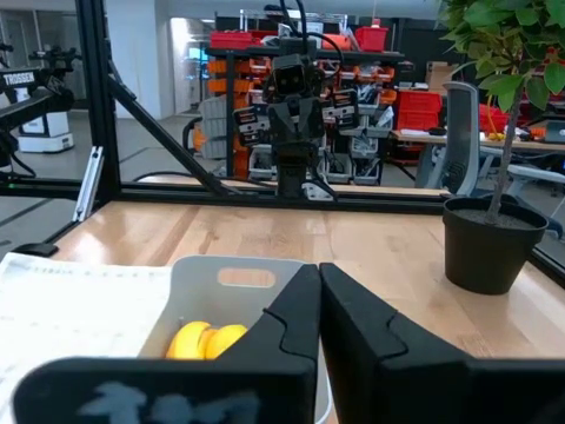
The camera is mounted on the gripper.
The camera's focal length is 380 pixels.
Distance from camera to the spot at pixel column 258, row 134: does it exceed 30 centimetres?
Yep
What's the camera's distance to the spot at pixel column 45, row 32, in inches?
171.3 inches
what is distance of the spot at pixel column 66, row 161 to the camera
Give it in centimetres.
354.6 centimetres
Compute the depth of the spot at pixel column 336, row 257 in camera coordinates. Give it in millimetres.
575 millimetres
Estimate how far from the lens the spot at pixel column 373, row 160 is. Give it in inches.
90.3 inches
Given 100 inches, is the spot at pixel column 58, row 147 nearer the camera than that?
Nope
